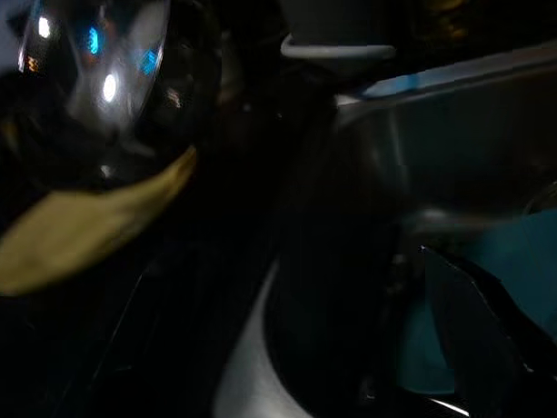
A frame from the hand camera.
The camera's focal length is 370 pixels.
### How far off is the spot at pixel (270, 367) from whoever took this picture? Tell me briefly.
Approximately 20.8 cm.

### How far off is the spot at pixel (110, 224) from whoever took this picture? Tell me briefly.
Approximately 29.2 cm.

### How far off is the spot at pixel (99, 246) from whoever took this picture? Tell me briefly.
Approximately 28.9 cm.

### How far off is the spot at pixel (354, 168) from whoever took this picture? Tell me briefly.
Approximately 41.8 cm.

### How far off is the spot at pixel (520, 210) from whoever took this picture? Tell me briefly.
Approximately 44.6 cm.

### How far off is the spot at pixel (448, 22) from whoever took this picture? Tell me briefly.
Approximately 41.8 cm.

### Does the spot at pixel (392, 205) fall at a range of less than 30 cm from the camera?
Nope.

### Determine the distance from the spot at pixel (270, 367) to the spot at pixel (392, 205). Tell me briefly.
~31.9 cm

